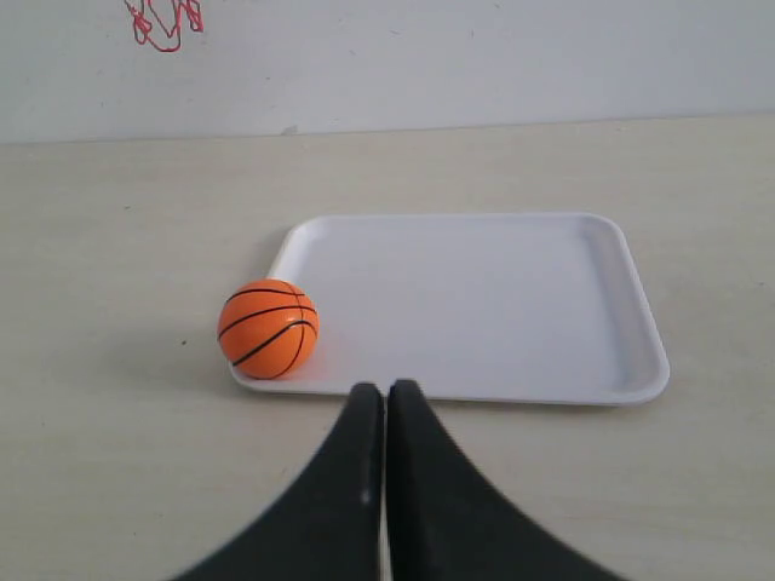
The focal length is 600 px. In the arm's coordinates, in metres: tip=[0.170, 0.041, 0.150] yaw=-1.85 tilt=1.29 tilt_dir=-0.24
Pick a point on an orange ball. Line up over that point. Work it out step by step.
Orange ball: at (268, 328)
Where the gripper would land: below the image
Error right in the image ~ -0.079 m
Error up in the image ~ 0.173 m
Image right, in the arm's axes = (cos(yaw), sin(yaw)) = (cos(-1.85), sin(-1.85)) = (-0.276, -0.961)
Image up, in the arm's axes = (-sin(yaw), cos(yaw)) = (0.961, -0.276)
Move = error right * image right + error up * image up = -0.079 * (-0.276, -0.961) + 0.173 * (0.961, -0.276) = (0.188, 0.028) m
New position = tip + move = (0.170, 0.041) + (0.188, 0.028) = (0.358, 0.069) m
Length of the move = sqrt(0.188**2 + 0.028**2) = 0.190 m
Already lined up (within 0.02 m)? 0.190 >= 0.02, so no
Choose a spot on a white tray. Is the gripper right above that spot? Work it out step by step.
White tray: at (606, 304)
Where the gripper would land: below the image
Error right in the image ~ 0.129 m
Error up in the image ~ 0.221 m
Image right, in the arm's axes = (cos(yaw), sin(yaw)) = (cos(-1.85), sin(-1.85)) = (-0.276, -0.961)
Image up, in the arm's axes = (-sin(yaw), cos(yaw)) = (0.961, -0.276)
Move = error right * image right + error up * image up = 0.129 * (-0.276, -0.961) + 0.221 * (0.961, -0.276) = (0.177, -0.185) m
New position = tip + move = (0.170, 0.041) + (0.177, -0.185) = (0.347, -0.144) m
Length of the move = sqrt(0.177**2 + (-0.185)**2) = 0.256 m
Lined up (within 0.02 m)? 0.256 >= 0.02, so no
